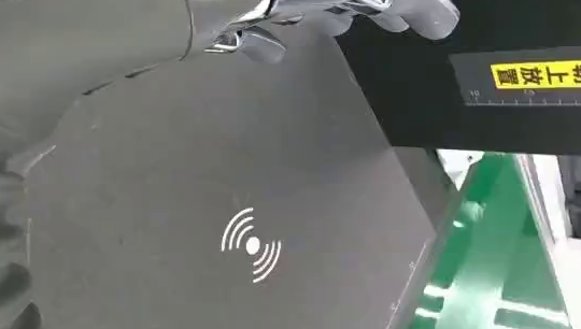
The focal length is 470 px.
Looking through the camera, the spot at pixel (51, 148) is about 23.9 centimetres away.
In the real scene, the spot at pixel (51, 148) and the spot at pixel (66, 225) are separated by 3.9 centimetres, point to point.
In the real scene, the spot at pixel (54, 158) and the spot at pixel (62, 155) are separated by 0.4 centimetres, point to point.
